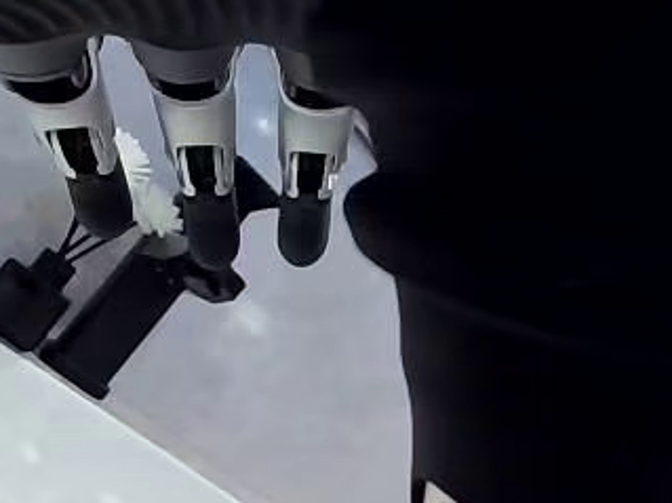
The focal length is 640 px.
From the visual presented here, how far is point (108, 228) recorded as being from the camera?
7.26 inches

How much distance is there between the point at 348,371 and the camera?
0.562 m

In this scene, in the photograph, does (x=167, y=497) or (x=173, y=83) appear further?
(x=167, y=497)

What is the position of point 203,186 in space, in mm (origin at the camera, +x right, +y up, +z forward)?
(-42, 20, 206)

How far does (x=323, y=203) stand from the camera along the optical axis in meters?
0.193

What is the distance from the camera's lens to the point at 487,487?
0.067 metres

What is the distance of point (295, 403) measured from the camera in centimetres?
54.0

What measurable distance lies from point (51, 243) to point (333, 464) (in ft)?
0.991

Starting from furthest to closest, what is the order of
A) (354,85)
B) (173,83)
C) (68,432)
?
(68,432) > (173,83) > (354,85)

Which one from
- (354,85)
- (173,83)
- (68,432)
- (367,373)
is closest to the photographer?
(354,85)

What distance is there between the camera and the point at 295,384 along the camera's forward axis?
1.769 ft

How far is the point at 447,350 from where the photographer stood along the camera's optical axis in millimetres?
64

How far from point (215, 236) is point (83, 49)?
0.093 metres

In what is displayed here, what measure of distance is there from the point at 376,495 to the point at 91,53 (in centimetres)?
53.3

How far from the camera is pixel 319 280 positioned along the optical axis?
21.28 inches

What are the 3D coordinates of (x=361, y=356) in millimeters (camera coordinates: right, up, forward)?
(23, -96, 566)

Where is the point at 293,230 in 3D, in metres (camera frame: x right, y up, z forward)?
(-0.014, 0.006, 0.210)

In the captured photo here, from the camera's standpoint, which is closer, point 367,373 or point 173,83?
point 173,83

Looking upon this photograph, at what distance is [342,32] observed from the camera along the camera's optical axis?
59 mm

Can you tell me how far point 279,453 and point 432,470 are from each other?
491 mm

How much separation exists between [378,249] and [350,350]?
50.3cm

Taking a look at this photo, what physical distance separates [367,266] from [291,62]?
16.59 inches
